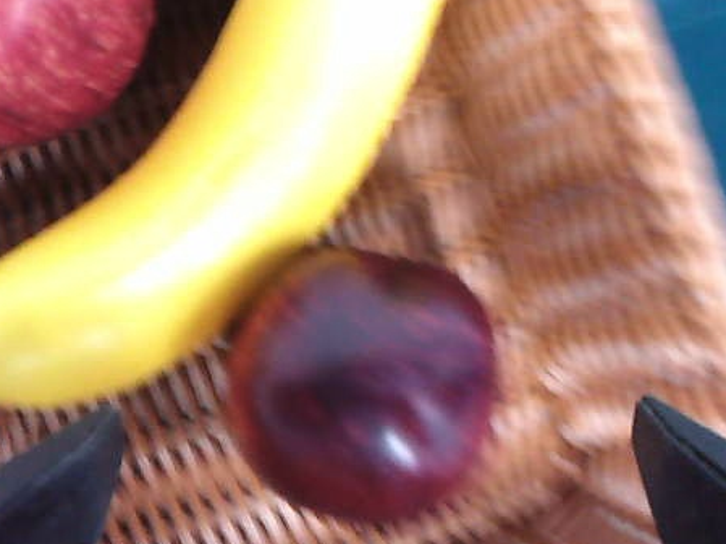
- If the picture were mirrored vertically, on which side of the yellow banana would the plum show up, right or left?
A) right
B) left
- A
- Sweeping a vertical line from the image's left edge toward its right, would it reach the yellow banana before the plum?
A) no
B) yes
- B
